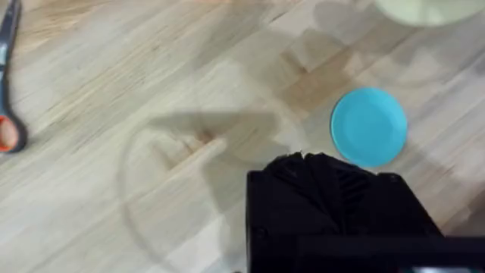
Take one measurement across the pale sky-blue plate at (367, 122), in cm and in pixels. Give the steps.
Physical span: about 11.4 cm
Edges: (330, 127), (406, 127)
Span in pixels = 406 - 330 = 76 px
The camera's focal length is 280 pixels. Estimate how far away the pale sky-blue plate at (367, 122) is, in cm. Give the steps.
Depth = focal length * physical span / span in pixels = 280 * 11.4 / 76 = 42.0 cm
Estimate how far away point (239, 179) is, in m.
0.382
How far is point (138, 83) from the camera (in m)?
0.369
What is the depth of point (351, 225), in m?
0.134
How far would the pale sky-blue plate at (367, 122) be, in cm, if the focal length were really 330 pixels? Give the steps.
Depth = focal length * physical span / span in pixels = 330 * 11.4 / 76 = 49.5 cm
